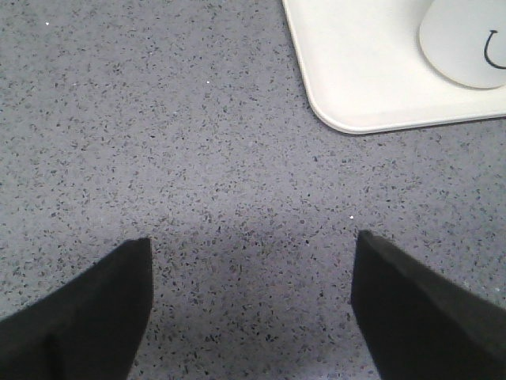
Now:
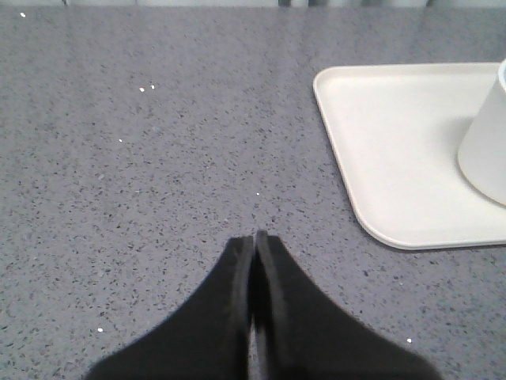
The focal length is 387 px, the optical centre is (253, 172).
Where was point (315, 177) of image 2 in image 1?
[268, 61]
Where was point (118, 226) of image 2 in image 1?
[57, 124]
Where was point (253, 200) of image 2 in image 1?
[203, 90]
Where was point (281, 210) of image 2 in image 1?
[233, 99]
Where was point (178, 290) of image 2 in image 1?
[129, 187]
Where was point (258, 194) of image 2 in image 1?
[208, 82]
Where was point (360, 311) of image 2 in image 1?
[308, 195]
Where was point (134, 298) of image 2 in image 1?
[84, 197]
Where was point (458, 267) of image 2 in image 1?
[405, 148]
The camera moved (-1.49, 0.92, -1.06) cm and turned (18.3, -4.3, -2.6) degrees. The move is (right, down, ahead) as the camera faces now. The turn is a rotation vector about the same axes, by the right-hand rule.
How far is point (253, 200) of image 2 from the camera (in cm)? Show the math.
Same point in image 1: (203, 90)
Lens distortion: small
Corrected for the turn = (203, 90) rotated by (-18.3, 4.3, 2.6) degrees = (234, 214)
Disparity in x = 234 - 253 = -19 px
Pixels from centre = 234 - 253 = -19 px
Depth = (focal length × move right - pixels from centre × move ahead) / disparity = (387 × (-1.49) - (-19) × (-1.06)) / (-19) = (-576.63 - 20.14) / (-19) = -596.77 / (-19) = 31.4 cm
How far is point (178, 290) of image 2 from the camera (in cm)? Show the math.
Same point in image 1: (129, 187)
Lens distortion: small
Corrected for the turn = (129, 187) rotated by (-18.3, 4.3, 2.6) degrees = (150, 310)
Disparity in x = 150 - 178 = -28 px
Pixels from centre = 150 - 253 = -103 px
Depth = (focal length × move right - pixels from centre × move ahead) / disparity = (387 × (-1.49) - (-103) × (-1.06)) / (-28) = (-576.63 - 109.18) / (-28) = -685.81 / (-28) = 24.5 cm
